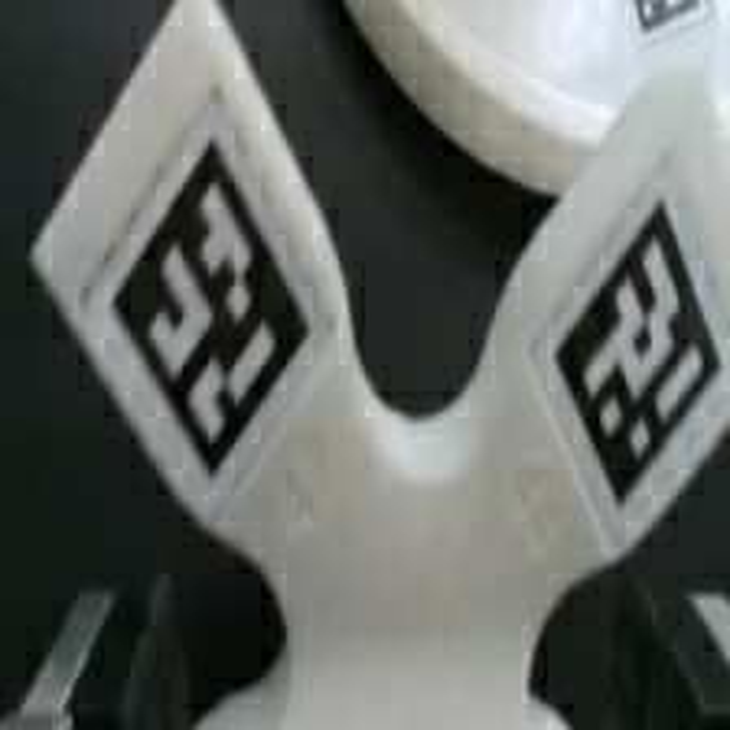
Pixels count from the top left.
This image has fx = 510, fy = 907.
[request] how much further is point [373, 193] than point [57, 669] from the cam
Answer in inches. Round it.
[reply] Around 3 inches
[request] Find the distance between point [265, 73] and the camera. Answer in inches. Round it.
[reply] Around 6 inches
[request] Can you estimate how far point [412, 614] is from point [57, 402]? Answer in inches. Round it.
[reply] Around 4 inches
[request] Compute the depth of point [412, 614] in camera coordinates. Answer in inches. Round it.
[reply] Around 3 inches
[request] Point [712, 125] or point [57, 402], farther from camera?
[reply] Point [57, 402]
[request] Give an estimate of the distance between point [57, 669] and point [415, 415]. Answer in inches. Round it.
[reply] Around 3 inches
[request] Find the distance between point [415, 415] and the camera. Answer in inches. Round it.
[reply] Around 5 inches
